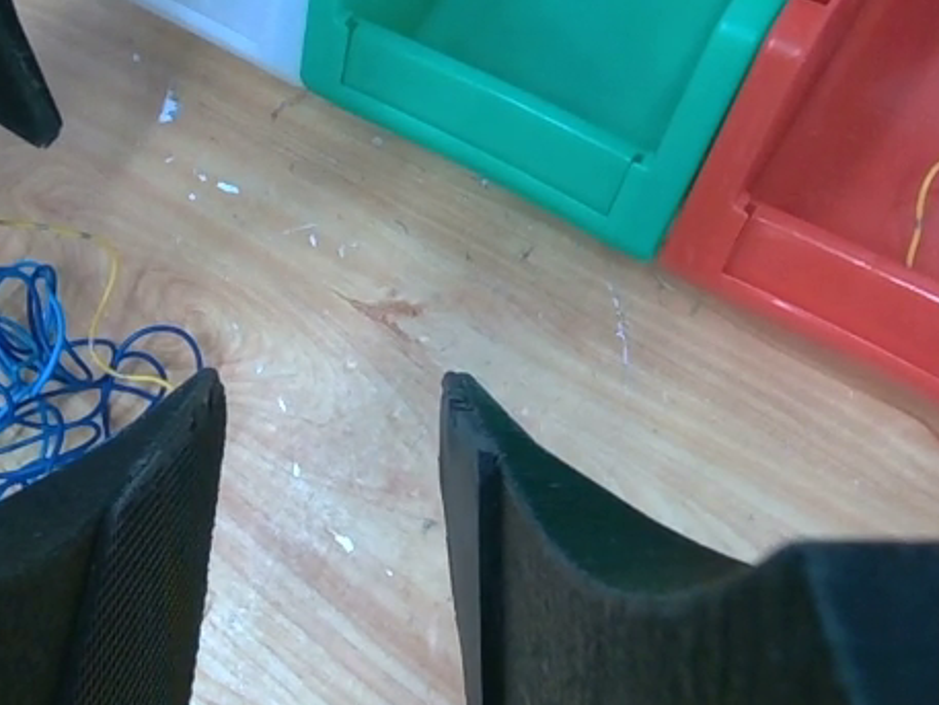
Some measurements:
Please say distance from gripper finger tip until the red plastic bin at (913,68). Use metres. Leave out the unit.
0.217
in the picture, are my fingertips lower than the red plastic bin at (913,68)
yes
